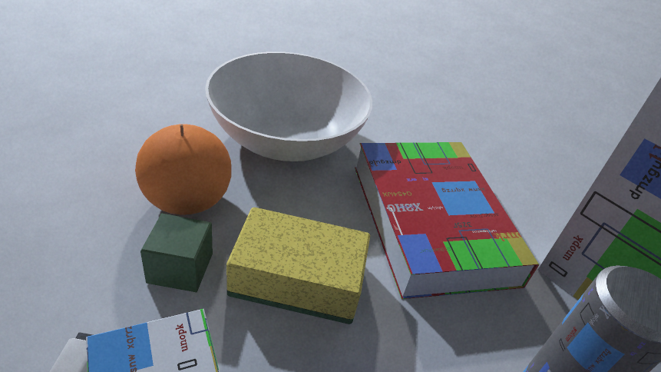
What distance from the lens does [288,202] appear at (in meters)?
0.49

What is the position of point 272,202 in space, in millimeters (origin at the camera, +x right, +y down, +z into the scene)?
(-58, 16, 491)

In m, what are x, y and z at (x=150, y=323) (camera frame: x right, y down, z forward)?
(-0.095, 0.073, 0.264)

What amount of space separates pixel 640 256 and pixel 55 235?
0.48 m

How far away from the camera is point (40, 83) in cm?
58.8

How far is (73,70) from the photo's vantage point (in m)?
0.62

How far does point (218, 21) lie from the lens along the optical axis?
0.78 m

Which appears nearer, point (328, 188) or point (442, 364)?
point (442, 364)

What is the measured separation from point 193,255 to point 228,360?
81 mm

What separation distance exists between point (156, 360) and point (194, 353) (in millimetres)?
19

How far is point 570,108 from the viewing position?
72.2cm

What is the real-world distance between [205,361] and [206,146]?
0.717 ft

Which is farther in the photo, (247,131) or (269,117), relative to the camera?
(269,117)

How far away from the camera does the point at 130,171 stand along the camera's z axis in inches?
19.57

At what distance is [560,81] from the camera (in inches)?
30.98

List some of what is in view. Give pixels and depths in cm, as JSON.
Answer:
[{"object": "book", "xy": [441, 220], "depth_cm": 45.3}, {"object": "sponge", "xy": [299, 265], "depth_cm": 38.4}, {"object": "plug", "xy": [71, 360], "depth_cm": 33.3}, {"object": "bowl", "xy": [288, 104], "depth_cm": 60.9}]

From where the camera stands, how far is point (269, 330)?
38.5cm
